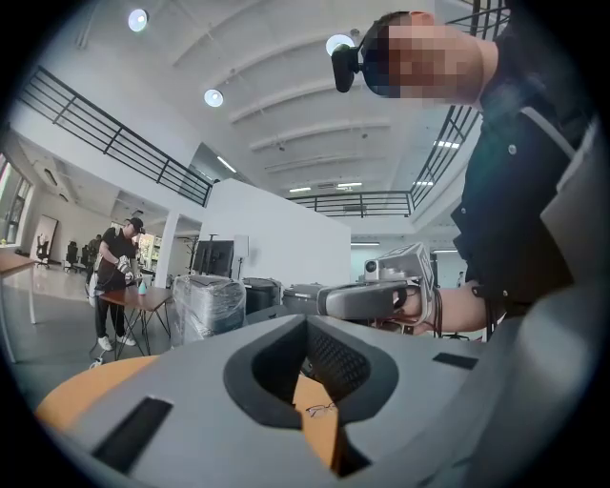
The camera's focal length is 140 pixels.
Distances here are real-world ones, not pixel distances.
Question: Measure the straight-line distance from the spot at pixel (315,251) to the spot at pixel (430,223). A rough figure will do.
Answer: 3.1 m

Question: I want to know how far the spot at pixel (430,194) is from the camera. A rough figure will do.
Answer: 2.5 m

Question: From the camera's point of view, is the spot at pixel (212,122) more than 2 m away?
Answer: yes

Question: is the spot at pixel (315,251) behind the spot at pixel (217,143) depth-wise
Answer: no

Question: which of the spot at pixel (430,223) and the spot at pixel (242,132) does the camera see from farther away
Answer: the spot at pixel (242,132)

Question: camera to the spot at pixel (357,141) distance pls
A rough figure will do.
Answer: 5.0 m

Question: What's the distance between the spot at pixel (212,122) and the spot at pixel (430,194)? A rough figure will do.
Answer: 7.3 m

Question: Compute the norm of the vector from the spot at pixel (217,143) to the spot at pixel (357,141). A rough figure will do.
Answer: 5.6 m

